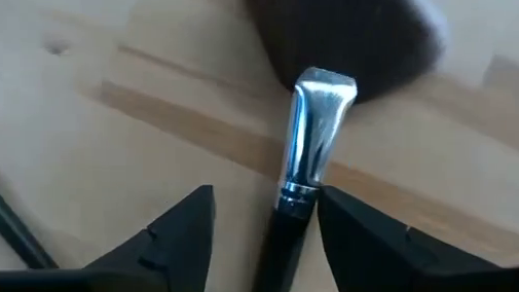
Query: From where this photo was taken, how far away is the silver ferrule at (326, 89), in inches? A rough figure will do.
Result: About 4 inches.
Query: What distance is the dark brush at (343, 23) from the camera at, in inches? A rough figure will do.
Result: About 4 inches.
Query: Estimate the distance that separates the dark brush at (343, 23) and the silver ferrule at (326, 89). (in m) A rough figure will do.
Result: About 0.02 meters.
